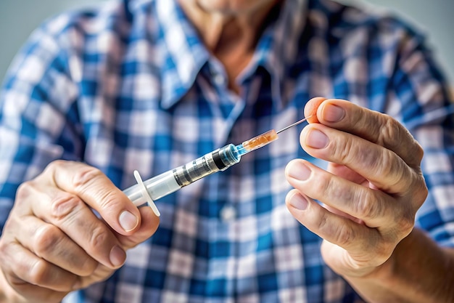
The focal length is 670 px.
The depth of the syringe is 34.7 centimetres.
